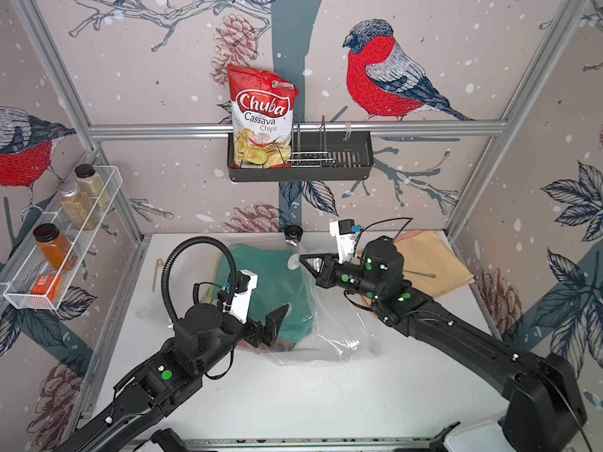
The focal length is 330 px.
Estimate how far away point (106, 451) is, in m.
0.443
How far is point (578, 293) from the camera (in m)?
0.749
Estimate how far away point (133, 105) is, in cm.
92.5
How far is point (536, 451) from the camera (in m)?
0.438
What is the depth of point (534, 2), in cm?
75.1
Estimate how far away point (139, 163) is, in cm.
107.5
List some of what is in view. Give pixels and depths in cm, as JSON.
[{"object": "small orange box", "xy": [46, 284], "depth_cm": 68.5}, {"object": "orange spice jar", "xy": [53, 245], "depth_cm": 67.4}, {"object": "clear acrylic spice shelf", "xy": [41, 276], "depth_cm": 69.2}, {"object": "red cassava chips bag", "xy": [261, 100], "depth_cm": 78.6}, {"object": "tan spice jar silver lid", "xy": [77, 210], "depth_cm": 76.7}]
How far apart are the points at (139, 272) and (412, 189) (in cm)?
100.8
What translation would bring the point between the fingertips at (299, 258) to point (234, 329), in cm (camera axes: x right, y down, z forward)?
-12.7, 13.0, -16.8
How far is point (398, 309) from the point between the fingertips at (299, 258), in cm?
25.6
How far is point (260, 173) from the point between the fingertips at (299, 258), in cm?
30.5
